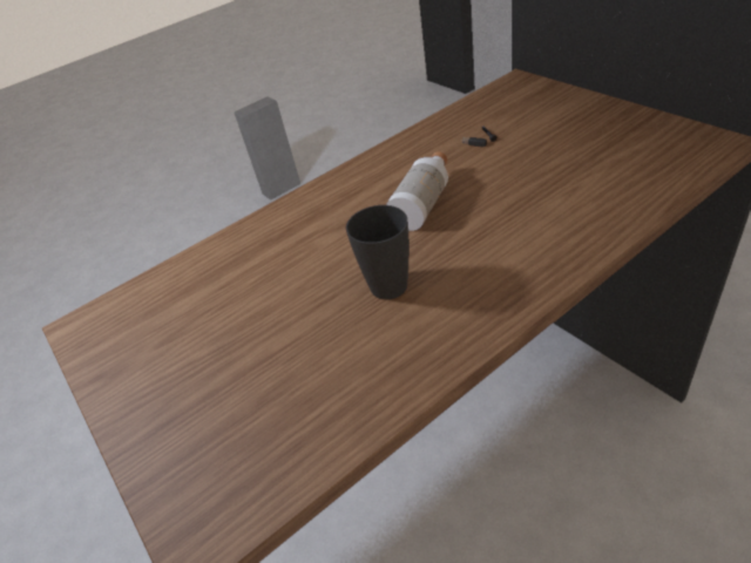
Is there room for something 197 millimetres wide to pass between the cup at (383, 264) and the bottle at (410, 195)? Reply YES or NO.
NO
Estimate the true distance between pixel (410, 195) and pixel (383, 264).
roughly 191 millimetres
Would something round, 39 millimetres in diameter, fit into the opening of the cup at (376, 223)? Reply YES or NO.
YES
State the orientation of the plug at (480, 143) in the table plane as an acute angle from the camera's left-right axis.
roughly 28°
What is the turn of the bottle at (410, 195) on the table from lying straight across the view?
roughly 65°
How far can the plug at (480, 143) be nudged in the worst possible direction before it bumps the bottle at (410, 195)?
roughly 110 millimetres
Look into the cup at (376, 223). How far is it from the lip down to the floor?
roughly 119 millimetres
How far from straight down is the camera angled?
roughly 48°
